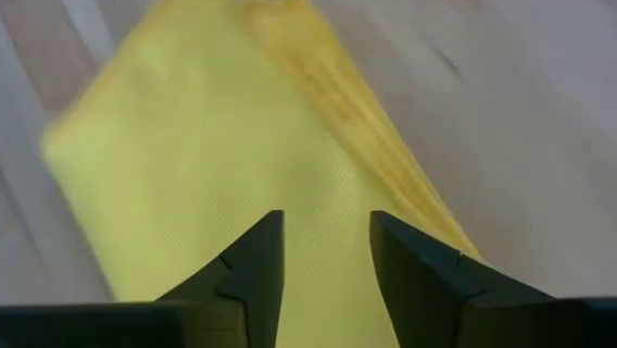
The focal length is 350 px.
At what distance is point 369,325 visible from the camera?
0.161 metres

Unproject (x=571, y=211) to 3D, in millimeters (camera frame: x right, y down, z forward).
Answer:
(111, 16, 150)

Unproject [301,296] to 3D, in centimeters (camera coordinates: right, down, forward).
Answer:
(-0.3, 5.7, 16.6)

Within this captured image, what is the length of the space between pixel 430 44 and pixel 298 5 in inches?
2.71

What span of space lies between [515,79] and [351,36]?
0.078m

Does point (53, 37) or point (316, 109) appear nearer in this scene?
point (316, 109)

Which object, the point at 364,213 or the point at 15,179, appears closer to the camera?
the point at 364,213

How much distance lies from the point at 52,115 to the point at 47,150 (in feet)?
0.070

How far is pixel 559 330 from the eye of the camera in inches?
1.66

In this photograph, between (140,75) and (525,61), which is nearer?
(525,61)

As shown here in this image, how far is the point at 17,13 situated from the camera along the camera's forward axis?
217 mm

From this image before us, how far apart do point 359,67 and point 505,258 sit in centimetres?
10.8

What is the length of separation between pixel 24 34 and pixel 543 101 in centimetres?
29.4

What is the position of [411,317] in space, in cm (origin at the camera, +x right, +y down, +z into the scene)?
(2.3, 3.2, 8.1)

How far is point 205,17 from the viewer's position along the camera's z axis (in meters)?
0.186

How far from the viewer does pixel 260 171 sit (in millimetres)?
175

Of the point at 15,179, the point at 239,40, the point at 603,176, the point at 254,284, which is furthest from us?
the point at 15,179

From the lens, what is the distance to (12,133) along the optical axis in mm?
208

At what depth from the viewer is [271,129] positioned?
0.176 m

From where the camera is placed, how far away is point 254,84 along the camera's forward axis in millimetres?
179

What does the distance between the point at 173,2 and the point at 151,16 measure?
1.5 centimetres

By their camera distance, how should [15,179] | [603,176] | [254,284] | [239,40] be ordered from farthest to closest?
[15,179] → [239,40] → [603,176] → [254,284]

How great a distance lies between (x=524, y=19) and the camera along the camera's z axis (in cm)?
16.0
